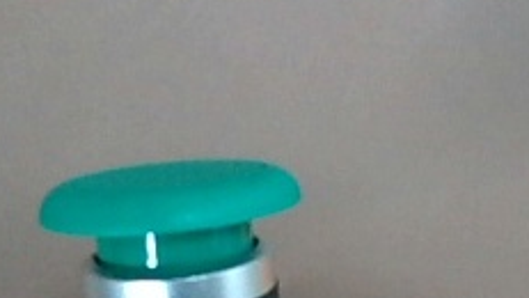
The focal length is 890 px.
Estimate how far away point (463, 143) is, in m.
0.340
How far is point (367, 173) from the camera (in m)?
0.340
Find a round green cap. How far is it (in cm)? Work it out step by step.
Position in the image: (168, 202)
Endpoints: (42, 224), (266, 215)
Span in pixels = sqrt((266 - 42)**2 + (224 - 215)**2) = 224 px
Actual span ~ 3.3 cm
Depth = focal length * actual span / span in pixels = 890 * 3.3 / 224 = 13.1 cm
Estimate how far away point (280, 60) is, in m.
0.331
